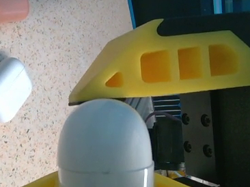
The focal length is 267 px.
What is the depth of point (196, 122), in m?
0.146
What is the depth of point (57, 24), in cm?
35.6
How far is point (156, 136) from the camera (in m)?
0.486
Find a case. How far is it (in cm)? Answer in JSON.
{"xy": [104, 179], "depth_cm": 5.0}
